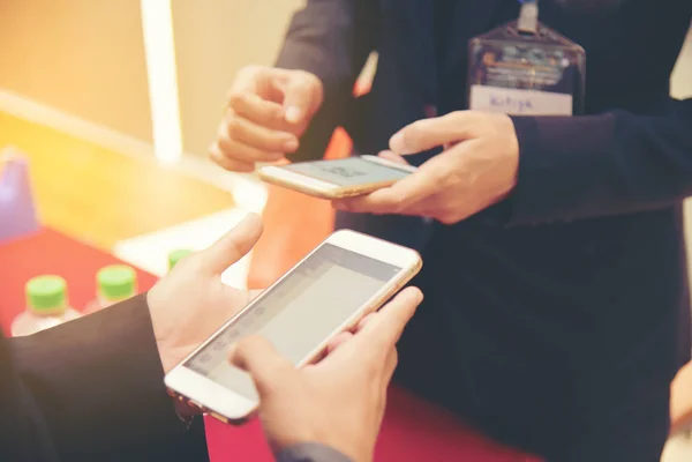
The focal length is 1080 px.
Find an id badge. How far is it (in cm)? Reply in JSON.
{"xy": [526, 72], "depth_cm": 92.2}
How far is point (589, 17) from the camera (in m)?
0.89
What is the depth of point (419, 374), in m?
1.04
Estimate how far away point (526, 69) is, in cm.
92.1
